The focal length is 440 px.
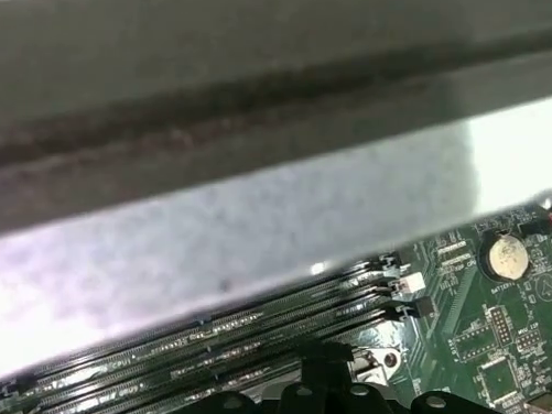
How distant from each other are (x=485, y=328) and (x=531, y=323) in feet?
0.080

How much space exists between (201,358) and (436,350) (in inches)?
3.85

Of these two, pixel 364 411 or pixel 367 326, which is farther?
pixel 367 326

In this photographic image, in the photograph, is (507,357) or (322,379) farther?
(507,357)

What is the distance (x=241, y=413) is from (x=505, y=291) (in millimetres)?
152

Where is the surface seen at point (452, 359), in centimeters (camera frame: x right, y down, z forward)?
(7.5, 6.5, 18.4)

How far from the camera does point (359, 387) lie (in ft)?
0.349

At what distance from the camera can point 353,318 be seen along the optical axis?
0.177m

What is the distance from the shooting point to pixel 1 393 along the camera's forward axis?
0.143 m

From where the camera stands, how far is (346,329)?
17.6cm

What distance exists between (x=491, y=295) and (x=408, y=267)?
2.08 inches

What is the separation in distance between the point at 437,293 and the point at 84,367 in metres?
0.142

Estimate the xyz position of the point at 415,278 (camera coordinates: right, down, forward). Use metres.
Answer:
(0.054, 0.027, 0.167)

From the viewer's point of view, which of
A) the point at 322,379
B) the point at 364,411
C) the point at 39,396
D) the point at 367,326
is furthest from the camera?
the point at 367,326

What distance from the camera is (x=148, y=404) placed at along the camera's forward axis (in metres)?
0.160

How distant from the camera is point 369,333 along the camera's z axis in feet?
0.584

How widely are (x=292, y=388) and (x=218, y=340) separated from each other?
0.069 metres

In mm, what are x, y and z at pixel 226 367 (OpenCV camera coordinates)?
(-18, 60, 166)

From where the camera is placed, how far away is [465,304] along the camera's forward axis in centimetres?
18.9

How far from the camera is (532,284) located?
19.6 centimetres

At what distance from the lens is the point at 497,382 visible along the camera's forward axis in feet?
0.610

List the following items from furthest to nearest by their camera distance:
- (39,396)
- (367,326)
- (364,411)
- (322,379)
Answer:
(367,326), (39,396), (322,379), (364,411)

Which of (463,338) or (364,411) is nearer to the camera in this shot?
(364,411)
